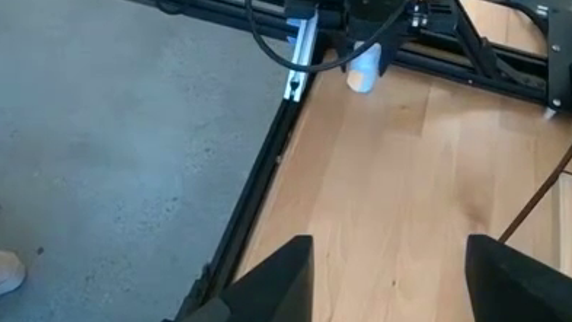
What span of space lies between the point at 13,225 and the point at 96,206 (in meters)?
0.205

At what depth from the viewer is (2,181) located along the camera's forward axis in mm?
1408

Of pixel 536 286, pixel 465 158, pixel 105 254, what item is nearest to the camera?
pixel 536 286

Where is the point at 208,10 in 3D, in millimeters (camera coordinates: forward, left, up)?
(648, 99, 197)

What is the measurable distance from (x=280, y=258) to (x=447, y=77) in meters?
0.570

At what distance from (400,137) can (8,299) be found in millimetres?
1110

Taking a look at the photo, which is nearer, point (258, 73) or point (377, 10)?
point (377, 10)

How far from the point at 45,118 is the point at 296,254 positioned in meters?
1.622

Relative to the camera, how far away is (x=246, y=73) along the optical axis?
1666 millimetres

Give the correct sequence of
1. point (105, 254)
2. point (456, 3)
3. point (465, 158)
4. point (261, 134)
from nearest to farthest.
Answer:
point (456, 3) → point (465, 158) → point (105, 254) → point (261, 134)

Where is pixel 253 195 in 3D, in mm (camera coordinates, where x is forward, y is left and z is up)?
(501, 31, -37)

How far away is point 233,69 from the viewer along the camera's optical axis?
5.506 feet

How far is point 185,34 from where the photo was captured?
69.75 inches

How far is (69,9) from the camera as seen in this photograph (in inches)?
71.92

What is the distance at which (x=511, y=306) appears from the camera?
0.254ft

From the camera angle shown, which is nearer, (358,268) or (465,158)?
(358,268)

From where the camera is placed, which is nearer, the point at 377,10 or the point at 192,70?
the point at 377,10

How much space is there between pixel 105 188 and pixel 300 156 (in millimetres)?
1014

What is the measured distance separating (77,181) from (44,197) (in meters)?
0.092

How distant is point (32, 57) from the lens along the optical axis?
66.25 inches

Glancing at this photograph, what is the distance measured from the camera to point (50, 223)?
4.388 feet

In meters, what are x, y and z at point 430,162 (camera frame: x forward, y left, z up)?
(0.530, -0.166, -0.002)

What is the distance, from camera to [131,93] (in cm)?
160.2
